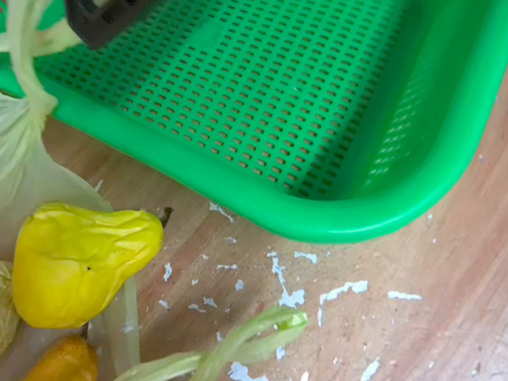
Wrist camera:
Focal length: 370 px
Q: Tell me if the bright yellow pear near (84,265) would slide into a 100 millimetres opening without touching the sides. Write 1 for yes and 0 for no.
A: 1
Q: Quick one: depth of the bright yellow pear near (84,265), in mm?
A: 206 millimetres.
